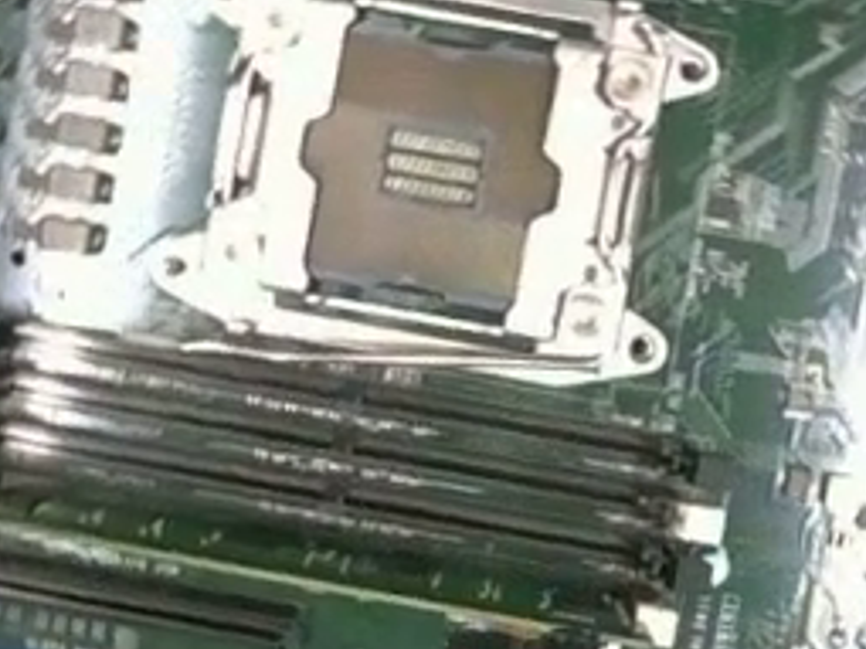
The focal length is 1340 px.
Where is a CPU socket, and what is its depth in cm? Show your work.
Pixel: (433, 137)
Opposite edges: (217, 142), (640, 210)
Size in the image = √((640 − 217)² + (210 − 142)²) = 428 px
True size ≈ 8.4 cm
Depth = focal length × true size ÷ size in the image = 1340 × 8.4 ÷ 428 = 26.3 cm
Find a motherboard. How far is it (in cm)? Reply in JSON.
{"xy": [283, 181], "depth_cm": 26.3}
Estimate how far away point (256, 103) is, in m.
0.265
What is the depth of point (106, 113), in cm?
26.8
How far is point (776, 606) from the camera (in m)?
0.266
